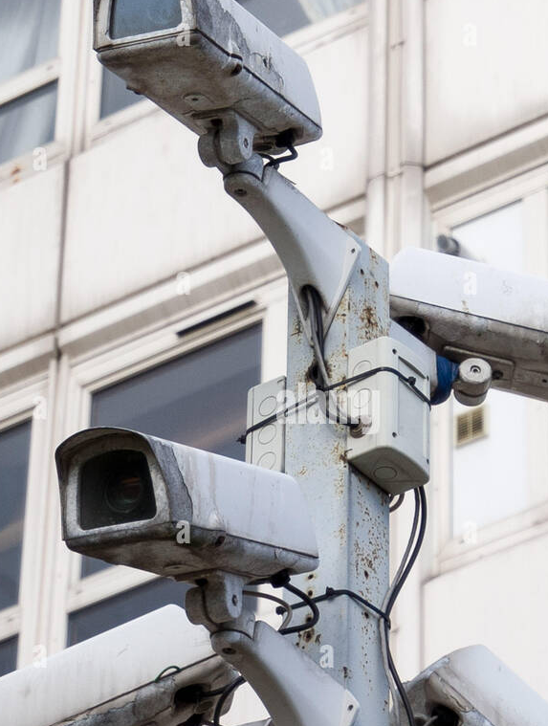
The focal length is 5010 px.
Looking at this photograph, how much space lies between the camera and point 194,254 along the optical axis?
992 inches

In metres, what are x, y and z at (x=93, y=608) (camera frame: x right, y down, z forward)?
(-0.88, 1.19, 24.29)

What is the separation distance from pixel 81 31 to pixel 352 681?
17819mm

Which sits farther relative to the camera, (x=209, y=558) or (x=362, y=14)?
(x=362, y=14)

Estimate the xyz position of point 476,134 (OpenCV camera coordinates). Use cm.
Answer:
(96, -108, 2364)

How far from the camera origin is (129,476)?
963 cm

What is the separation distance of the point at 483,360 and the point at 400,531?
1028cm

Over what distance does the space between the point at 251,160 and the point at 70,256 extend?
594 inches

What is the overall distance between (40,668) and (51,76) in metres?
17.5

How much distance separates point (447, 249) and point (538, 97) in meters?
1.07

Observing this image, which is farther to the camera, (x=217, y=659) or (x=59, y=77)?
(x=59, y=77)

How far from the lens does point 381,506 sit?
11.3 metres

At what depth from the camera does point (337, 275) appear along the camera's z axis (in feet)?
37.8

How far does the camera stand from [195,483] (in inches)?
374

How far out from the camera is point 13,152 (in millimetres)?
28043

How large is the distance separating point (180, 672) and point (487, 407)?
11.6 m

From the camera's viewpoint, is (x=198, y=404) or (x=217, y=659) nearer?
(x=217, y=659)

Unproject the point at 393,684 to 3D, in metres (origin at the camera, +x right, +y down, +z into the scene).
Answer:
(0.26, 0.71, 11.05)

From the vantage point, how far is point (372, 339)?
37.5 feet

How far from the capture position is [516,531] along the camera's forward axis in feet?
69.7

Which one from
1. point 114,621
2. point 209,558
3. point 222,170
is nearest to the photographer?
point 209,558

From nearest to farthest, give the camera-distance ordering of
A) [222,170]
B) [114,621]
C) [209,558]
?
[209,558] → [222,170] → [114,621]

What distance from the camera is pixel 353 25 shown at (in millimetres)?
25313
